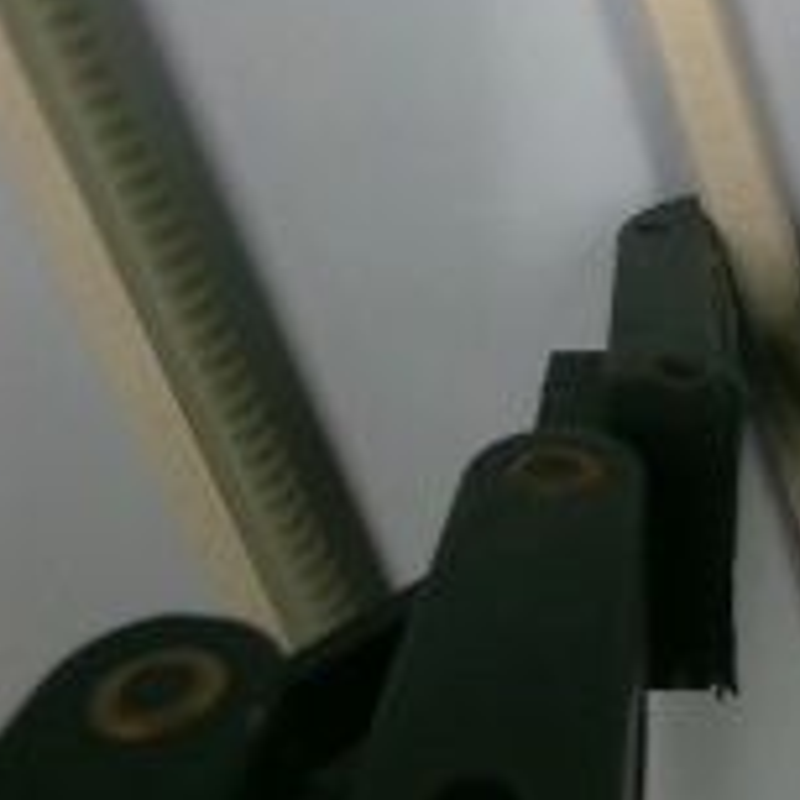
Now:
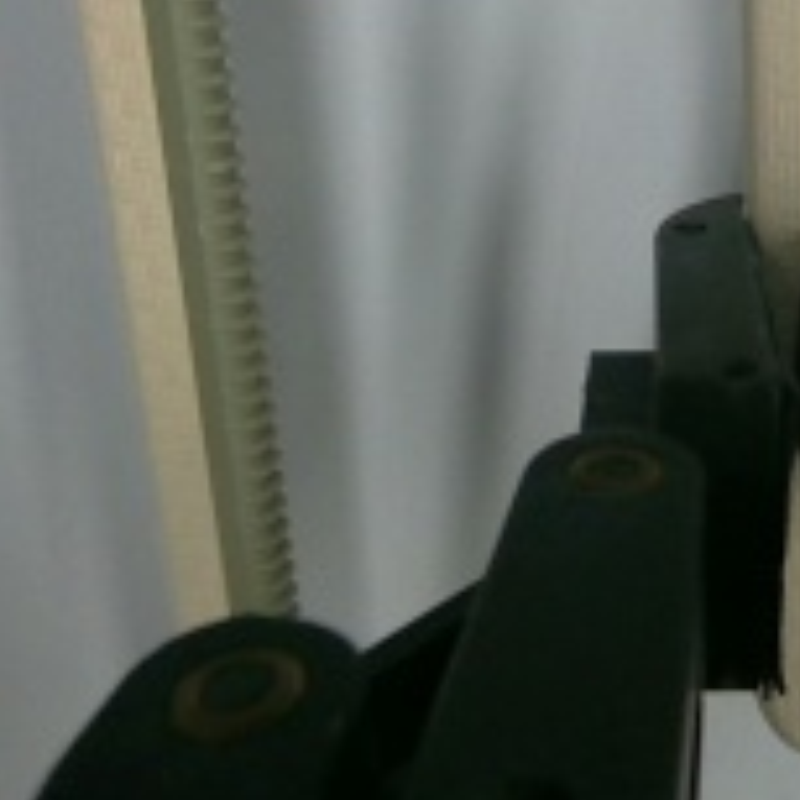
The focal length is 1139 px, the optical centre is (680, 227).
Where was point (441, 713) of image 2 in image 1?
on the gripper
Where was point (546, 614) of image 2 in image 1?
on the gripper
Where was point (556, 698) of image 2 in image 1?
on the gripper
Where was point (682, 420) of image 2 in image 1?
on the gripper
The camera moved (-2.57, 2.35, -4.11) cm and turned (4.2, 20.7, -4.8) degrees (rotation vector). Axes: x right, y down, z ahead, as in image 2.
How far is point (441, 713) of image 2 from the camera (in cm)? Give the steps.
In image 1: it moves with the camera, so can't triangulate
Estimated depth ≈ 5.1 cm
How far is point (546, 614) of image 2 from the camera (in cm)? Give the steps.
In image 1: it moves with the camera, so can't triangulate
Estimated depth ≈ 5.8 cm
